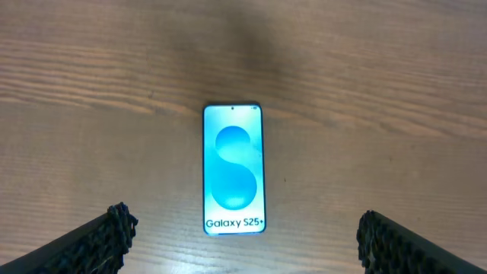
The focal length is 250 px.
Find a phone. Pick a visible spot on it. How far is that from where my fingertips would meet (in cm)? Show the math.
Where the fingertips would meet: at (243, 224), depth ≈ 9.5 cm
Phone: at (233, 185), depth ≈ 29.9 cm
Forward = object depth - fingertip depth = 29.9 - 9.5 = 20.4 cm
Right of the fingertips ≈ -1.3 cm
Down from the fingertips ≈ 2.4 cm
Straight-line distance = √(forward² + right² + down²) = √(20.4² + (-1.3)² + 2.4²) = 20.6 cm
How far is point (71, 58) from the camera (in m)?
0.312
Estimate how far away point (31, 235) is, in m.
0.281
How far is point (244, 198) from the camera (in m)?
0.299
